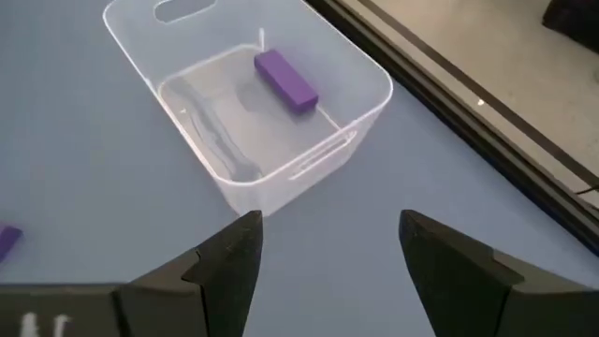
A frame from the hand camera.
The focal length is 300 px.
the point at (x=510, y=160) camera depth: 0.256m
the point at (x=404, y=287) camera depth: 0.217m
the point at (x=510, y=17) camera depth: 1.770m
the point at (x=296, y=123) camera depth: 0.281m
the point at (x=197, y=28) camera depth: 0.281m
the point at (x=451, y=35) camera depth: 1.659m
